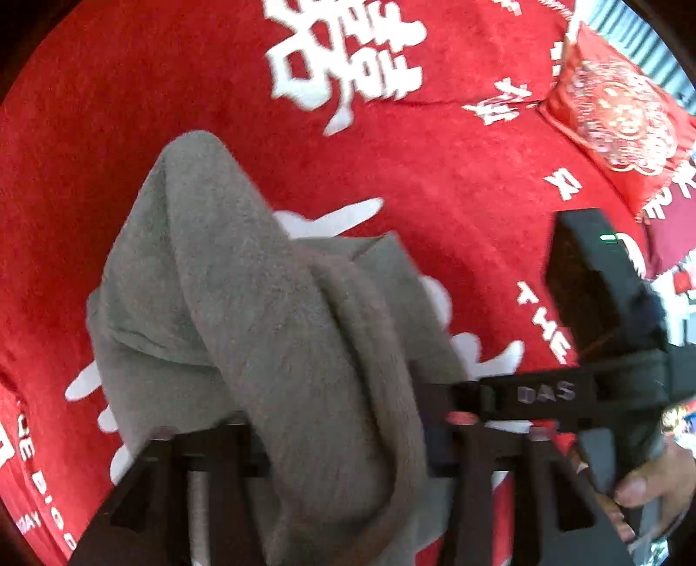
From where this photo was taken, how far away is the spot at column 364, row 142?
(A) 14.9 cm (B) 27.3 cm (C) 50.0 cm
B
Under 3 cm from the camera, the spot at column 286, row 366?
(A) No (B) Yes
A
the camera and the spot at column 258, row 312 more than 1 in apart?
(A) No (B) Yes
B
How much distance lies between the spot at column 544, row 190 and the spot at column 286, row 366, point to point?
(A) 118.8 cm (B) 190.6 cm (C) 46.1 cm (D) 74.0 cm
C
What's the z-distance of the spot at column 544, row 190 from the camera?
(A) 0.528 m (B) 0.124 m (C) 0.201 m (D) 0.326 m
D
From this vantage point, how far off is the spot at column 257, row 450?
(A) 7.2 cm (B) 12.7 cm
A
